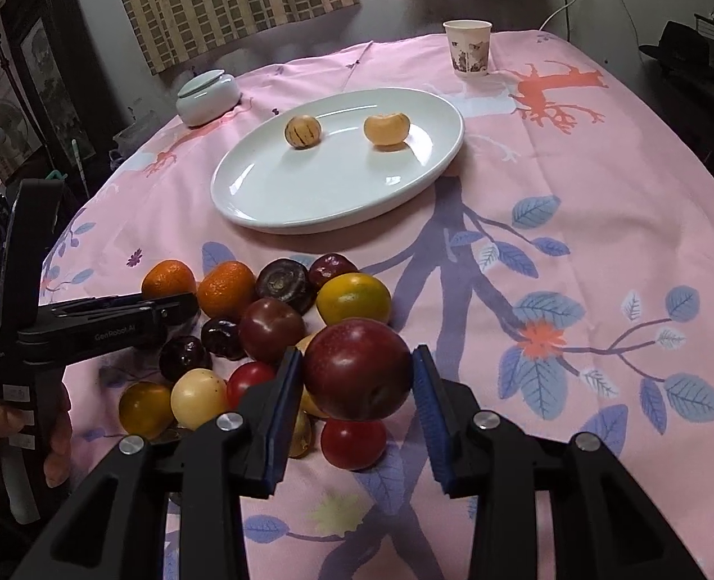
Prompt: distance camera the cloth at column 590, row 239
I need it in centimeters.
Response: The depth is 20.0 centimeters.

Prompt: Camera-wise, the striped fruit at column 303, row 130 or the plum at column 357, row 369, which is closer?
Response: The plum.

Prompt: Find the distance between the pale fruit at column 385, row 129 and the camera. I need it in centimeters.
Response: It's about 30.1 centimeters away.

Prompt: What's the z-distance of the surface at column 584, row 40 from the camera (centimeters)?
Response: 75.8 centimeters from the camera.

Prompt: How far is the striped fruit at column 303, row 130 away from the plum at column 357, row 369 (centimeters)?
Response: It's about 32.1 centimeters.

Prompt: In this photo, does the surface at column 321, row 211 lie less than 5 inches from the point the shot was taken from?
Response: no

